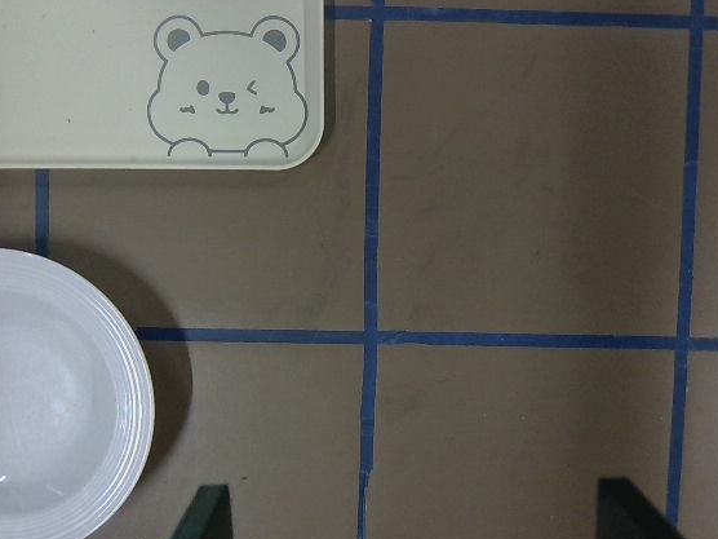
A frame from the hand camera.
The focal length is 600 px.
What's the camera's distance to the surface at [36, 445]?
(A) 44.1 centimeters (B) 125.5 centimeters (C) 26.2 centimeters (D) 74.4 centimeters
A
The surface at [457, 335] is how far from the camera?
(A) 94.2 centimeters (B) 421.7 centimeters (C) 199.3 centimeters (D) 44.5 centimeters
D
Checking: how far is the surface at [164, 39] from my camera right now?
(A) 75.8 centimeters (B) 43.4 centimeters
B
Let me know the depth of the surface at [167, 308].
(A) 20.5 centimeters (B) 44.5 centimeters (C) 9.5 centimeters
B
